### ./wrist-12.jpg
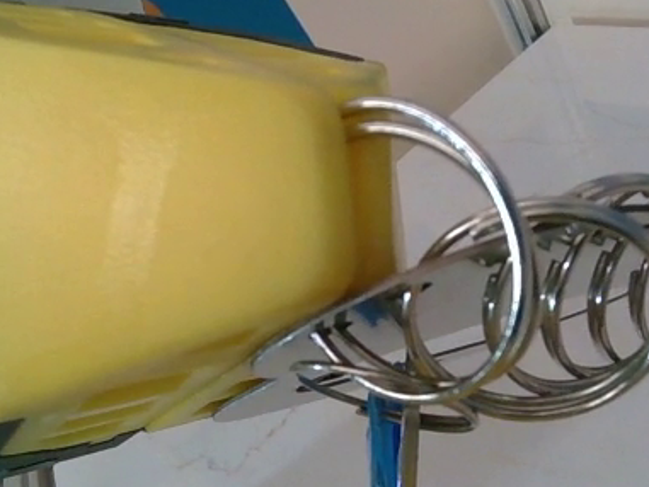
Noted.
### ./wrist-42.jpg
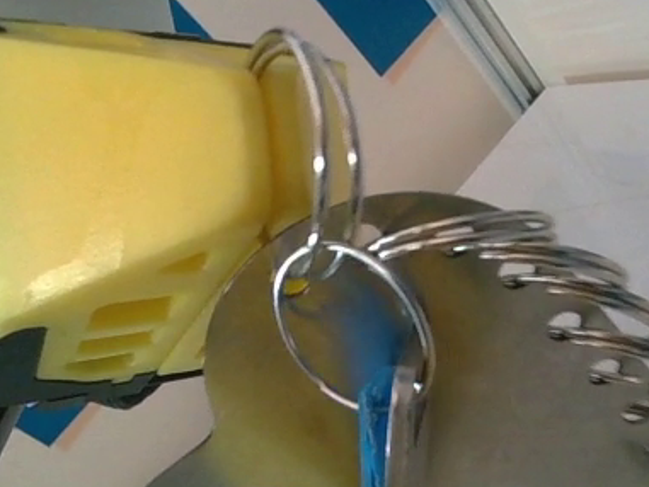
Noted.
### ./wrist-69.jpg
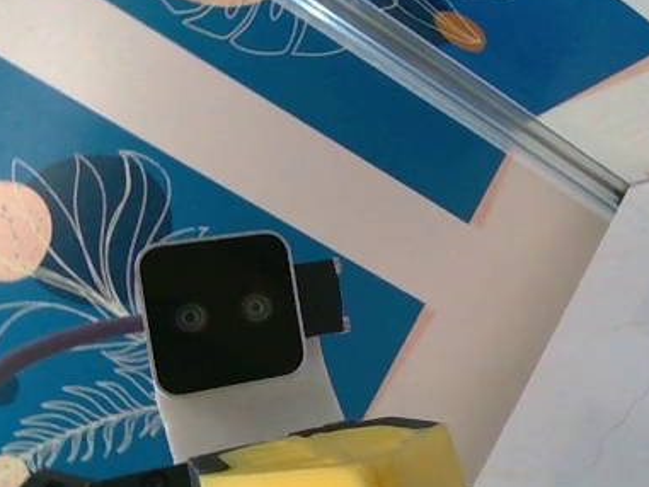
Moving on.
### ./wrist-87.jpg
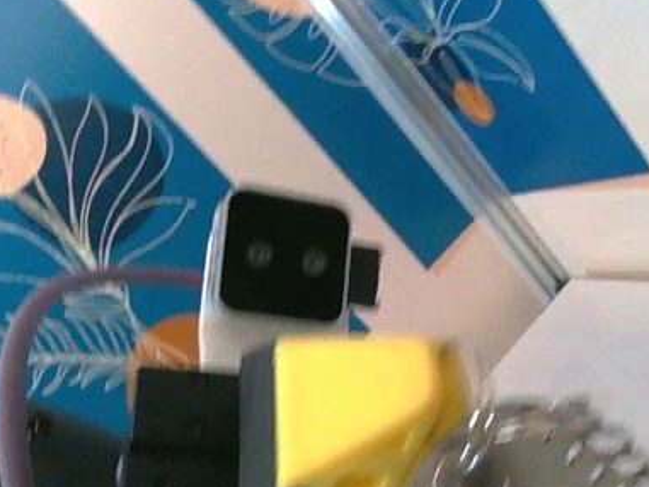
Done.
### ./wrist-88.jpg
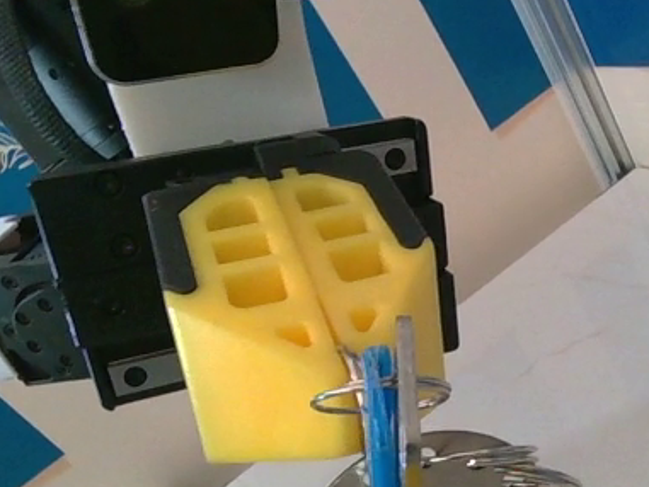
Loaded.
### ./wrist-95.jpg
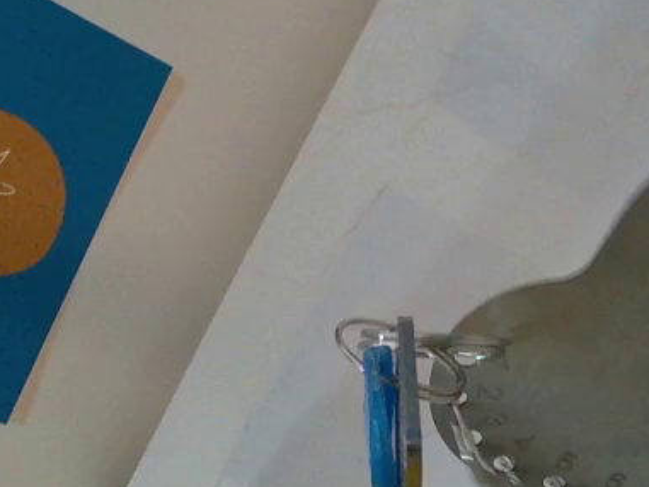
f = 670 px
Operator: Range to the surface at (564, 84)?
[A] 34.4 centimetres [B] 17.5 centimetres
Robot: A
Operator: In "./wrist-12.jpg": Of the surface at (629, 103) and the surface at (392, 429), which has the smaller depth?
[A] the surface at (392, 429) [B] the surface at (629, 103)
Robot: A
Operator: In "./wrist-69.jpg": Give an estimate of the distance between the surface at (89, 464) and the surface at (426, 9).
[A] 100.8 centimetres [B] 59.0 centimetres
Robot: B
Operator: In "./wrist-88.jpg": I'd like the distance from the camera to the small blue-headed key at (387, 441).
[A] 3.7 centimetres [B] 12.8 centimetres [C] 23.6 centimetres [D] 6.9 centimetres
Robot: D
